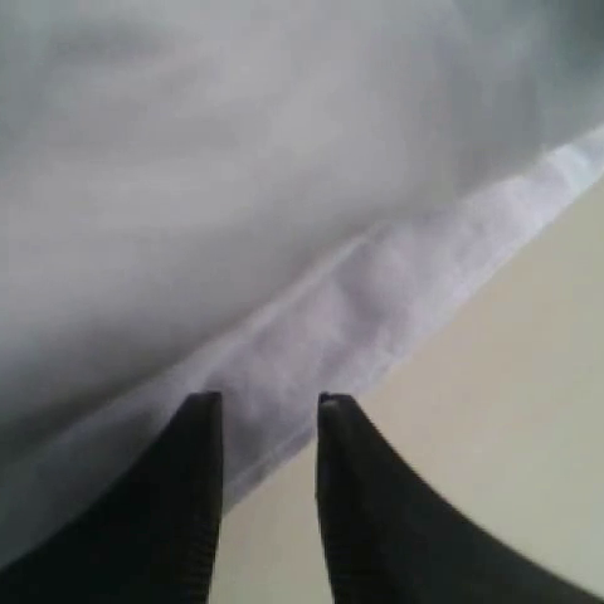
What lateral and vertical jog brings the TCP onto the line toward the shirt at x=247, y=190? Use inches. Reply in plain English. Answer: To center the shirt at x=247, y=190 on the tool axis, the gripper moves 0.2 in left and 1.6 in up.
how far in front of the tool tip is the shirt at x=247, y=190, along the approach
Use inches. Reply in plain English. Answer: The along-axis distance from the fingertips to the shirt at x=247, y=190 works out to 1.3 in.
